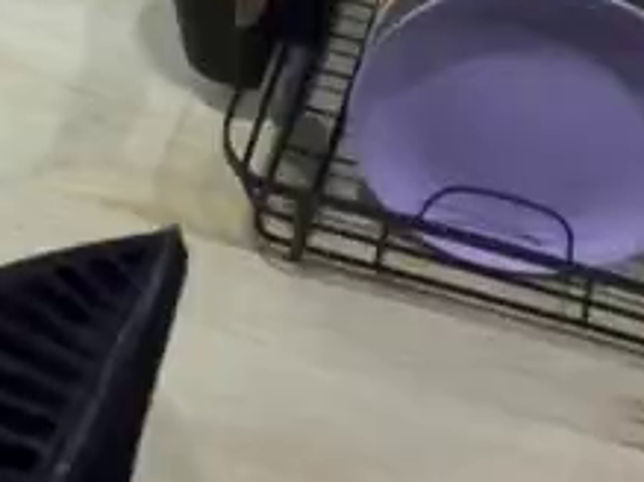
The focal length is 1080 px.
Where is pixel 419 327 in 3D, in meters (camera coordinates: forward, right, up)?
(0.544, 0.049, -0.043)

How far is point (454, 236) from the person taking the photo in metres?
0.54

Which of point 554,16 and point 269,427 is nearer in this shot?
point 554,16

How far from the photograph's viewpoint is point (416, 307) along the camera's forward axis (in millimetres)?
549

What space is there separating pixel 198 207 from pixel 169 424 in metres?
0.12

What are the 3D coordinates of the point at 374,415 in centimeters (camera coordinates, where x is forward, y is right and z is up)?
(52.1, 2.6, -8.3)

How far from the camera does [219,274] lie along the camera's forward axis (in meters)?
0.55

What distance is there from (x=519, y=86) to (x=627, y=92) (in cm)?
5.0

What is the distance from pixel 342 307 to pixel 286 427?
67 millimetres

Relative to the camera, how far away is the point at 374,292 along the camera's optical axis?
1.806 feet

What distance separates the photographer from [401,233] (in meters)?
0.57

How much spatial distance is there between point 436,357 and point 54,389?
15.45 inches

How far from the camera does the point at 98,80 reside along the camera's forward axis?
0.59 meters

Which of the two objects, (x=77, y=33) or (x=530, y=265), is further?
(x=77, y=33)

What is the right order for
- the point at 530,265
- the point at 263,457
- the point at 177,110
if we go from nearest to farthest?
the point at 263,457 → the point at 530,265 → the point at 177,110

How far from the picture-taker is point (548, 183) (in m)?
0.53

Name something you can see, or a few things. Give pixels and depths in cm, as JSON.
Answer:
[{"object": "rack", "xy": [339, 210], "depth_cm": 54.8}]

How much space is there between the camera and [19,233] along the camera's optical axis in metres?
0.55
